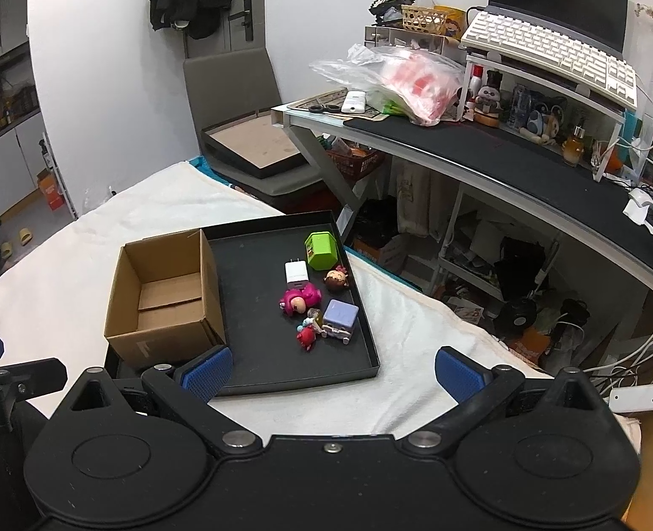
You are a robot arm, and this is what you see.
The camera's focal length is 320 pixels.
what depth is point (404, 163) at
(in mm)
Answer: Close to 786 millimeters.
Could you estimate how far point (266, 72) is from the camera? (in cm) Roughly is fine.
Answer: 105 centimeters from the camera.
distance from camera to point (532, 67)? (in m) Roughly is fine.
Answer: The camera is 0.38 meters from point (532, 67).
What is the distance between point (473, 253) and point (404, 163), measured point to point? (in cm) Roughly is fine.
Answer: I'd say 31 centimeters.
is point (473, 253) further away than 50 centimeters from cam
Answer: Yes
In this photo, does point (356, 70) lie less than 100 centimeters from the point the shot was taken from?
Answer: Yes
